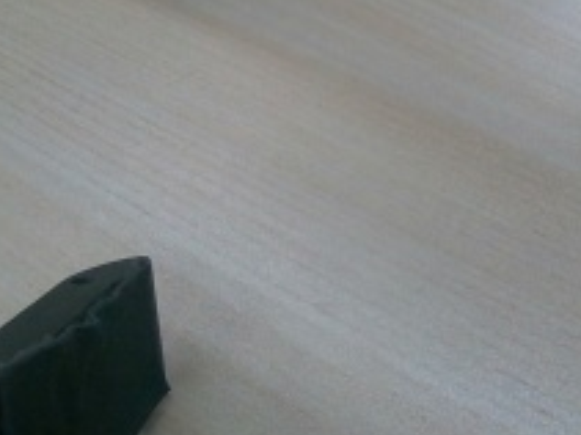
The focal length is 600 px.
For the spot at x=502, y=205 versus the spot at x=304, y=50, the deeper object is the spot at x=304, y=50.
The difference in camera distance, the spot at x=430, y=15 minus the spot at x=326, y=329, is 3.4cm.
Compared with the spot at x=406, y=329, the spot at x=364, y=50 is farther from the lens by 3.3cm.
